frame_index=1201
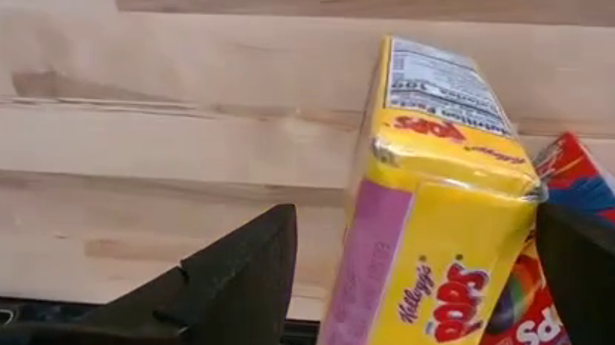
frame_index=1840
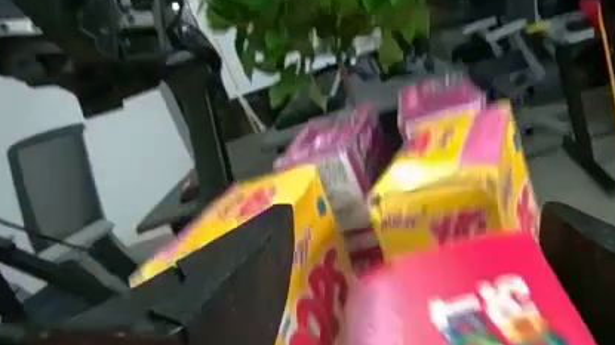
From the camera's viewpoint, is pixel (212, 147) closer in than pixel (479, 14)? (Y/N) Y.
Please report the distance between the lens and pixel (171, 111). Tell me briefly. Pixel (171, 111) is at a depth of 380.4 centimeters.
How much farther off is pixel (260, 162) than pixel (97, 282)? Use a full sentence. The additional distance from the camera to pixel (260, 162), beyond pixel (97, 282), is 46.1 centimeters.
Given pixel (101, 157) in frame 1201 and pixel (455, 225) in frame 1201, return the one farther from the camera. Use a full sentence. Of pixel (101, 157) in frame 1201 and pixel (455, 225) in frame 1201, the one with the larger depth is pixel (101, 157) in frame 1201.
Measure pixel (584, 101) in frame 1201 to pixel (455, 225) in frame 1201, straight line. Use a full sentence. The 3D distance between pixel (584, 101) in frame 1201 and pixel (455, 225) in frame 1201 comes to 14.1 centimeters.
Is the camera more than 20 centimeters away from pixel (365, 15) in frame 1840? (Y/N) Y.
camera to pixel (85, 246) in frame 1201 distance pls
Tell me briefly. Pixel (85, 246) in frame 1201 is at a depth of 30.9 centimeters.
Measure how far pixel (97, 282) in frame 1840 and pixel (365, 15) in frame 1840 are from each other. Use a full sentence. Pixel (97, 282) in frame 1840 and pixel (365, 15) in frame 1840 are 56.2 centimeters apart.
